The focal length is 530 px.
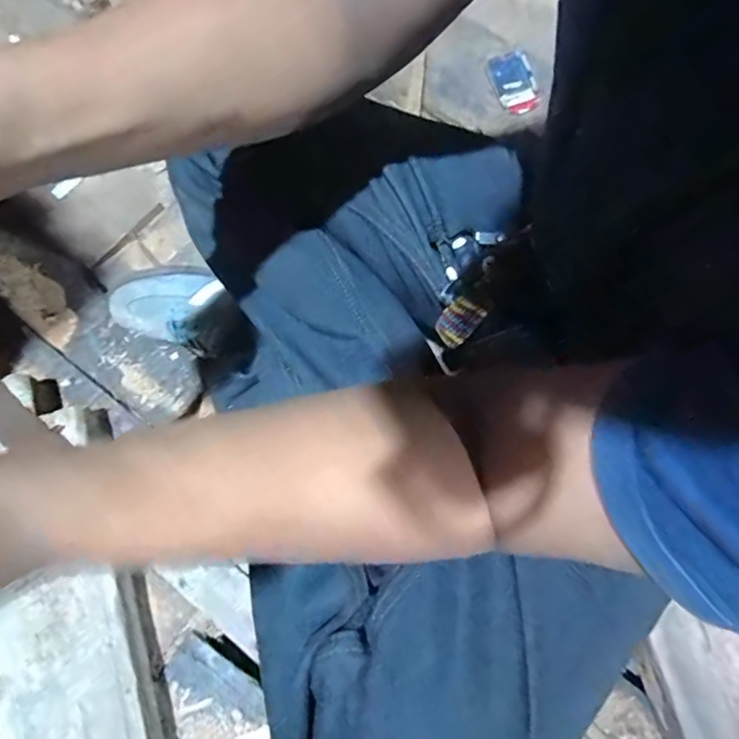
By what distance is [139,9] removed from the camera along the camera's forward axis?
0.246 meters

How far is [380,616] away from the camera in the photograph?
326mm

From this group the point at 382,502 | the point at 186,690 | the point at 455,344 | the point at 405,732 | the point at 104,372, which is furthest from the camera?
the point at 104,372

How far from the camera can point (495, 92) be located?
773 millimetres

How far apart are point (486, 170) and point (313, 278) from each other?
0.182 meters

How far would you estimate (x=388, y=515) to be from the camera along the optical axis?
0.750 ft

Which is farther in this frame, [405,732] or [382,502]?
[405,732]

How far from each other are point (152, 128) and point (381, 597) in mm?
292

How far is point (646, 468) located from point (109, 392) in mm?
587

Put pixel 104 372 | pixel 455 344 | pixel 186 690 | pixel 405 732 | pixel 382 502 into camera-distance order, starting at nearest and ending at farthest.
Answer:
pixel 382 502 → pixel 405 732 → pixel 455 344 → pixel 186 690 → pixel 104 372

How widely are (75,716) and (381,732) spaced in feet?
1.080

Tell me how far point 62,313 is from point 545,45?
2.499 feet

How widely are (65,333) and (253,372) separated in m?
0.299

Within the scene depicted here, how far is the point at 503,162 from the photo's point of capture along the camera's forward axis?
0.482m

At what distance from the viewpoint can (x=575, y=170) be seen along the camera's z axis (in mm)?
480

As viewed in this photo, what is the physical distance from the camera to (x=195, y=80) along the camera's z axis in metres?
0.251

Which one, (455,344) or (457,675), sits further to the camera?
(455,344)

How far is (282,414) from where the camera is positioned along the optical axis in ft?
0.825

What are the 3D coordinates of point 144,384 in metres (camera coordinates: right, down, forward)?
(-0.261, 0.017, 0.616)

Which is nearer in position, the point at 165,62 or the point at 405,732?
the point at 165,62

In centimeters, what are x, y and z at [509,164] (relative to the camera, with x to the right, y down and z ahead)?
(12.7, -18.6, 48.2)

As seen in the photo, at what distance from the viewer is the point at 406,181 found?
451mm

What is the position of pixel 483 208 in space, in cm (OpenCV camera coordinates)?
(10.2, -14.3, 47.3)
